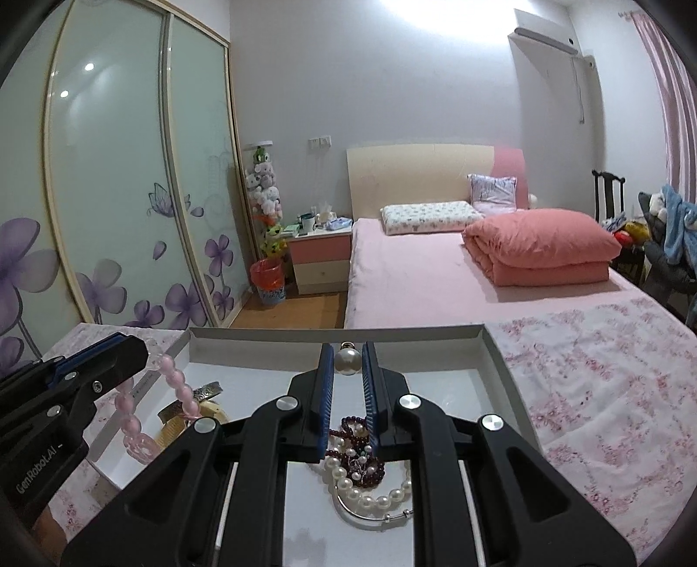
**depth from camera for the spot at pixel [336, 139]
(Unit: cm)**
183.7 cm

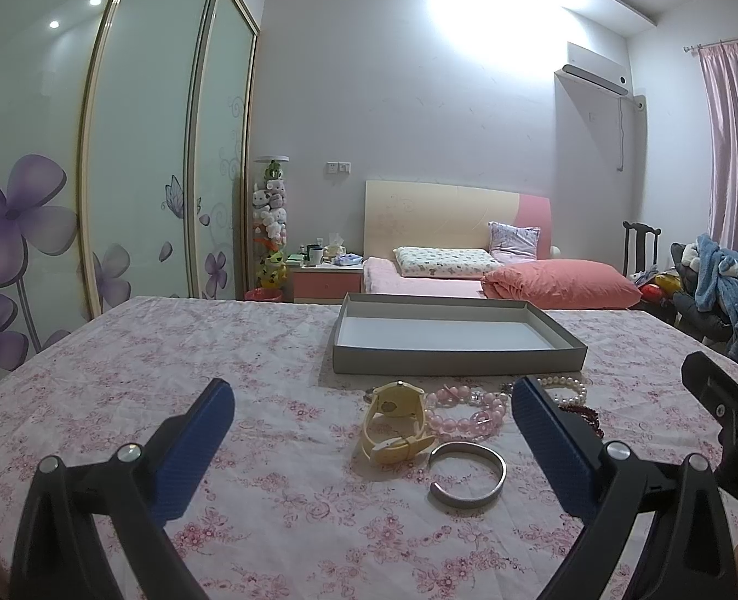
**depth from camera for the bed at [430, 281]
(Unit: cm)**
188.5 cm

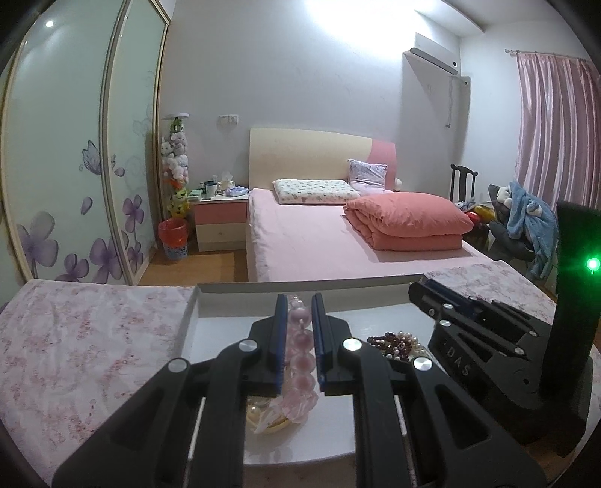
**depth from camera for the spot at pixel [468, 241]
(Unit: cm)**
189.6 cm

